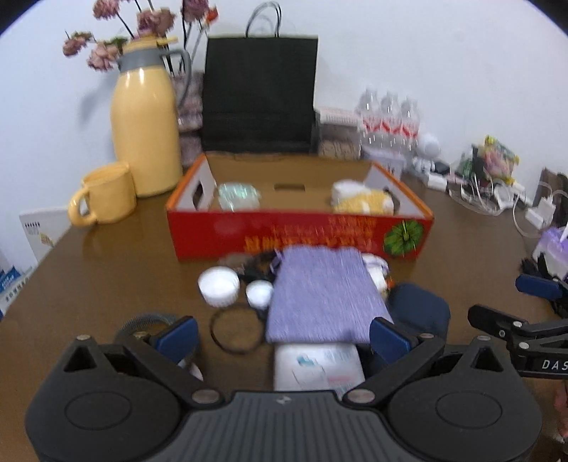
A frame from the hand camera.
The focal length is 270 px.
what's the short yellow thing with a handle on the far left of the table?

a mug

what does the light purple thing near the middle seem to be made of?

it looks like it's made of fabric.

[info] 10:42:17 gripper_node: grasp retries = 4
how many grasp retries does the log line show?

4 retries

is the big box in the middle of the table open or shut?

open

Between the yellow-and-white plush toy at <362, 201> and the black paper bag at <259, 92>, which is further from where the shot was taken?

My answer is the black paper bag.

Find the difference in distance from the camera, the yellow mug at <103, 195> versus the white packet at <320, 366>. (Unit: inches) Round it.

7 inches, approximately.

